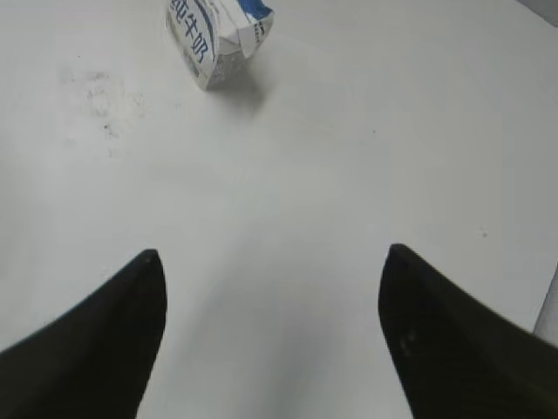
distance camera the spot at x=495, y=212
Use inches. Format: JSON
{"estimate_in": 15.3}

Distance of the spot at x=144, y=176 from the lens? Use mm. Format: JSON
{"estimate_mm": 322}

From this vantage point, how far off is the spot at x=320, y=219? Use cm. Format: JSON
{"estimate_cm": 35.1}

